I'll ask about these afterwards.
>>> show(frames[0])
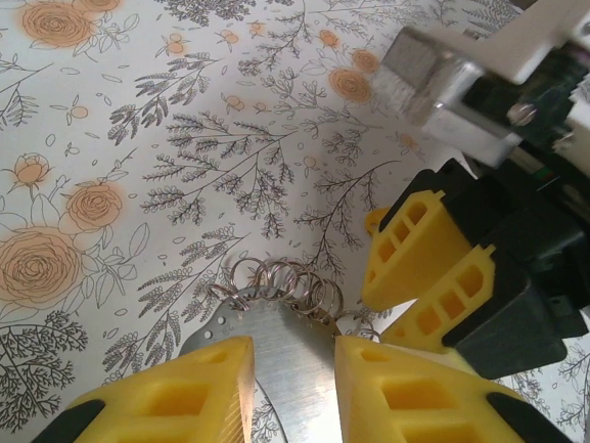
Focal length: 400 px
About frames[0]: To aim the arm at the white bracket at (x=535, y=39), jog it 0.063 m right and 0.067 m up.
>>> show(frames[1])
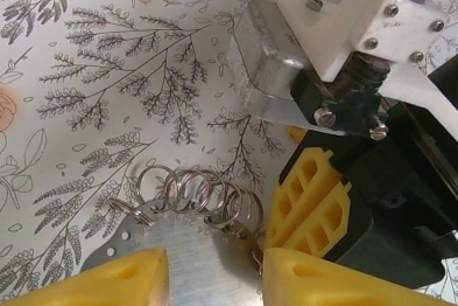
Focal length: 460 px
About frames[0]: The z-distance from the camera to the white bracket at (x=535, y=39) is 0.103 m.
